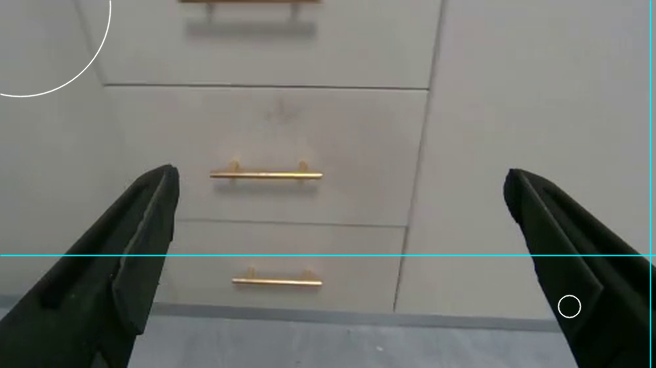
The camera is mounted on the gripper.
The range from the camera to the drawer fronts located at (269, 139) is 20 inches.
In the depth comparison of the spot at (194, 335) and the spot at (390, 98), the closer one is the spot at (390, 98).
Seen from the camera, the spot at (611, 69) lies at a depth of 17 inches.
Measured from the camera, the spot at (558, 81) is 18 inches away.
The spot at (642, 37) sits 17 inches from the camera.
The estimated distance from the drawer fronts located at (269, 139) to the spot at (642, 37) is 15 inches.
